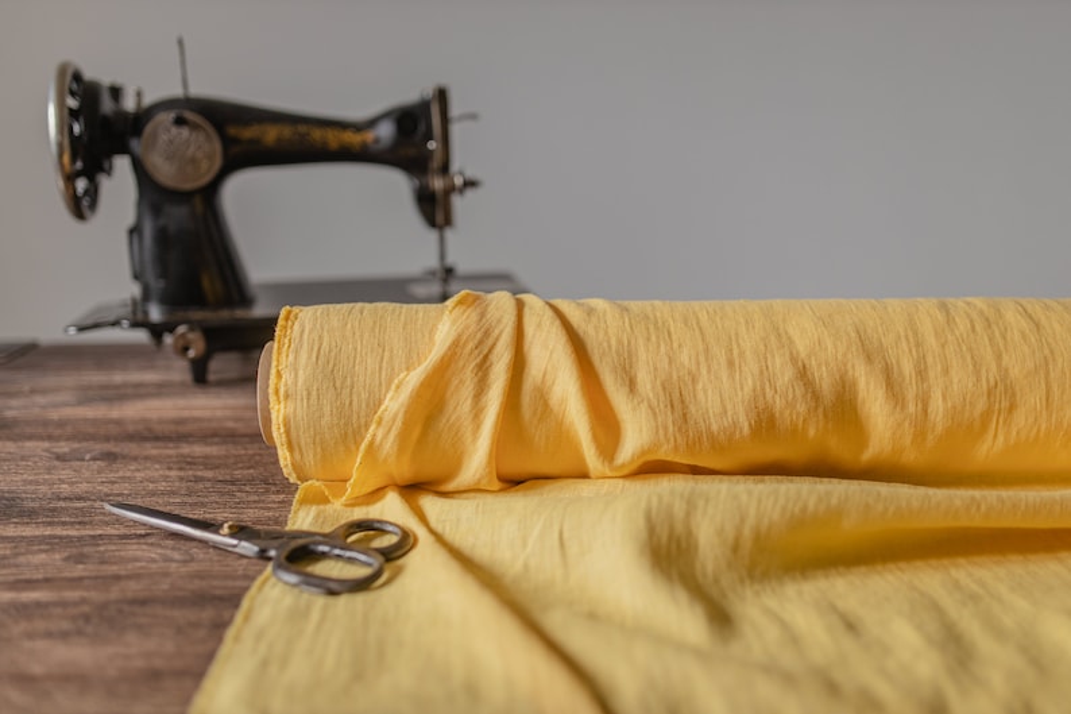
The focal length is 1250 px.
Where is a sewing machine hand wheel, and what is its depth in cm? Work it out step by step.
Location: (77, 138)
Edges: (70, 62), (82, 219)
Apparent size = sqrt((82 - 70)**2 + (219 - 62)**2) = 157 px
Real size ~ 12.6 cm
Distance = focal length * real size / apparent size = 1250 * 12.6 / 157 = 100.3 cm
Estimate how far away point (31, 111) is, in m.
1.434
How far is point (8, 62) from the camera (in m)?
1.412
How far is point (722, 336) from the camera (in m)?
0.752
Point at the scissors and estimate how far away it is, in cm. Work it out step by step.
Location: (287, 544)
Edges: (104, 506), (401, 555)
Apparent size = sqrt((401 - 104)**2 + (555 - 506)**2) = 301 px
Real size ~ 16.6 cm
Distance = focal length * real size / apparent size = 1250 * 16.6 / 301 = 68.9 cm
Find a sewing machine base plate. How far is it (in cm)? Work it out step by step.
Location: (267, 305)
Edges: (69, 334), (510, 277)
Apparent size = sqrt((510 - 69)**2 + (334 - 277)**2) = 445 px
Real size ~ 37.4 cm
Distance = focal length * real size / apparent size = 1250 * 37.4 / 445 = 105.1 cm
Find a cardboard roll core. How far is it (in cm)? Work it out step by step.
Location: (265, 394)
Edges: (265, 346), (265, 443)
Apparent size = 443 - 346 = 97 px
Real size ~ 5.9 cm
Distance = focal length * real size / apparent size = 1250 * 5.9 / 97 = 76.0 cm
